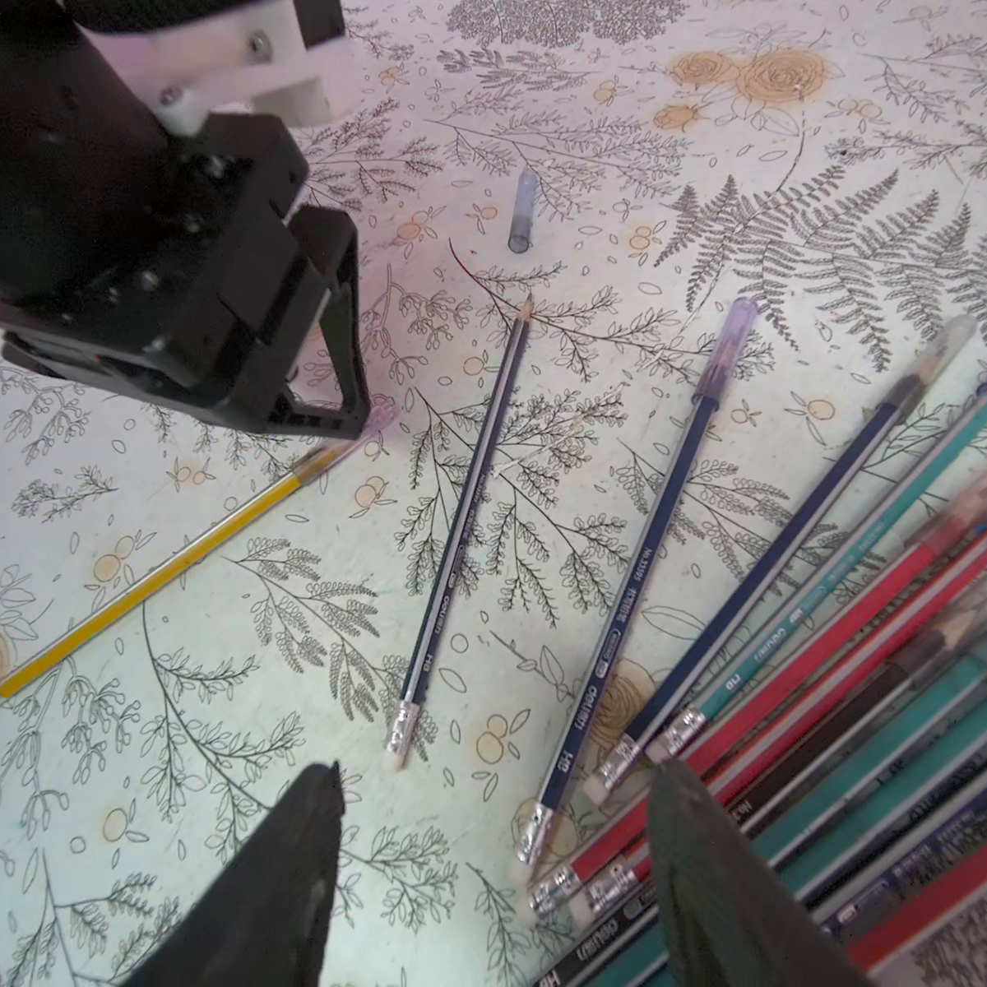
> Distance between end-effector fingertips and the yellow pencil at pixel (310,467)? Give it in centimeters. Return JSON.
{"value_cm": 16.8}
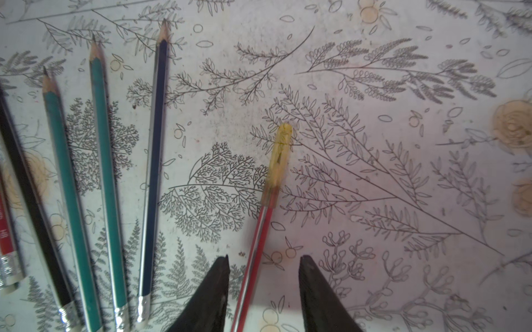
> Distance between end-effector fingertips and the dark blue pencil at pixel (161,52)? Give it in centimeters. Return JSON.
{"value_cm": 13.8}
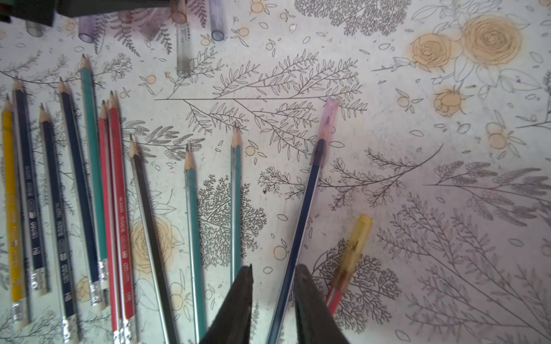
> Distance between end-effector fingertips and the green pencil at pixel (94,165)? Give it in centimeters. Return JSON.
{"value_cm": 16.3}
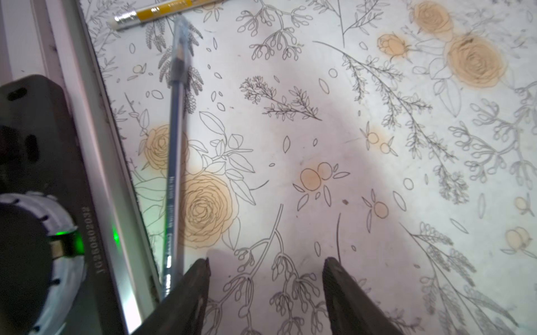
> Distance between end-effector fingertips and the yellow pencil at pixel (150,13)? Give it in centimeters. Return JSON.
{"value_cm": 17.6}
